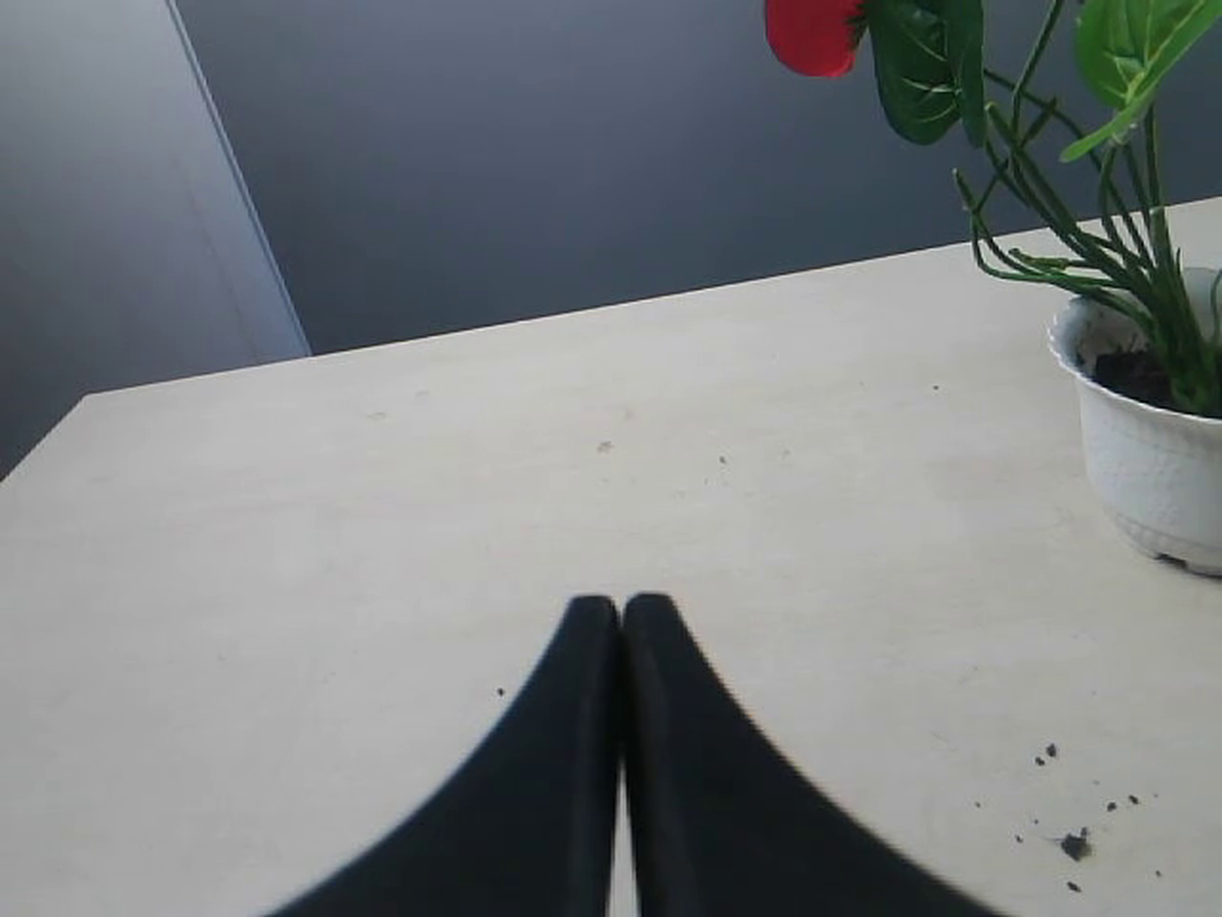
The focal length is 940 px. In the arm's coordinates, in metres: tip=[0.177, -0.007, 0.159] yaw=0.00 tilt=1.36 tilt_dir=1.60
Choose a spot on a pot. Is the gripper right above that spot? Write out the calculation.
Pot: at (1156, 461)
Going straight down, the gripper lands: below the image
Gap right in the image ≈ 0.191 m
Gap up in the image ≈ 0.217 m
Image right, in the arm's axes = (cos(yaw), sin(yaw)) = (cos(0.00), sin(0.00)) = (1.000, 0.000)
Image up, in the arm's axes = (-sin(yaw), cos(yaw)) = (0.000, 1.000)
Move = gap right · image right + gap up · image up = 0.191 · (1.000, 0.000) + 0.217 · (0.000, 1.000) = (0.191, 0.217) m
Goal = tip + move = (0.177, -0.007) + (0.191, 0.217) = (0.368, 0.210) m
Distance to move = √(0.191² + 0.217²) = 0.289 m
Lined up (within 0.02 m)? 0.289 ≥ 0.02, so no
